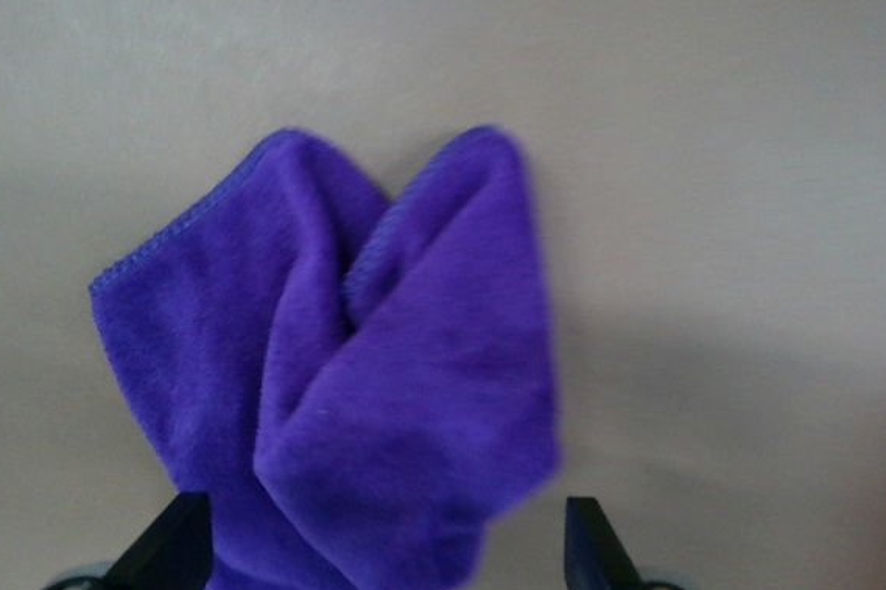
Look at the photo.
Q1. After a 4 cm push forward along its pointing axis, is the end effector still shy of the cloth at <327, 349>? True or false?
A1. False

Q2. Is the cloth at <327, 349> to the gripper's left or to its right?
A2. Left

